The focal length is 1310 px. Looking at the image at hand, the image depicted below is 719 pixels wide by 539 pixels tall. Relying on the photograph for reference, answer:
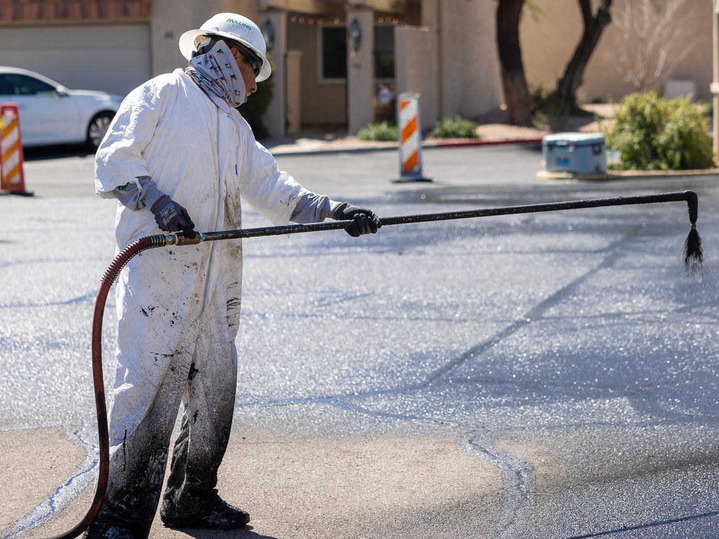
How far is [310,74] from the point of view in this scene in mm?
31924

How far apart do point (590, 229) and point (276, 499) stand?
7924 millimetres

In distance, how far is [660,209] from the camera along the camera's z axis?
47.3ft

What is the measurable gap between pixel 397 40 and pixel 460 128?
2362 mm

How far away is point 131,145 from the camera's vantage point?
190 inches

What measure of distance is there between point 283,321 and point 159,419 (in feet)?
12.9

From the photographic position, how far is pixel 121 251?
4792 mm

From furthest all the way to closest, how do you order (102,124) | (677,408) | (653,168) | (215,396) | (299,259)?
1. (102,124)
2. (653,168)
3. (299,259)
4. (677,408)
5. (215,396)

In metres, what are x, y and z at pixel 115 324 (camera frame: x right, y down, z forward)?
(-1.63, 0.37, 8.81)

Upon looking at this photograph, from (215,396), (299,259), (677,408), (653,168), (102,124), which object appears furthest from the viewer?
(102,124)

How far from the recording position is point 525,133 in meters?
27.5

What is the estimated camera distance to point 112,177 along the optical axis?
480 cm

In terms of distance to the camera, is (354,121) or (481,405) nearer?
(481,405)

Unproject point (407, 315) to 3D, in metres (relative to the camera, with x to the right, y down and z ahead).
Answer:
(0.33, 0.31, 8.96)

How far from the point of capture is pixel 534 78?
36.9 m

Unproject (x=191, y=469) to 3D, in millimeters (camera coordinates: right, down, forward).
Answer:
(-648, 770, 5093)

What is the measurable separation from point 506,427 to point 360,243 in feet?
19.7

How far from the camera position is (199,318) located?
16.5 feet

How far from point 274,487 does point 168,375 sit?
35.4 inches

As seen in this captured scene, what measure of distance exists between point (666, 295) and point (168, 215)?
562 centimetres

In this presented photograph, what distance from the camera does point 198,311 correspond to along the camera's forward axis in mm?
5024

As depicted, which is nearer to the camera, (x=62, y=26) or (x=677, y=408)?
(x=677, y=408)

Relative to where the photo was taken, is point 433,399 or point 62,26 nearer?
point 433,399
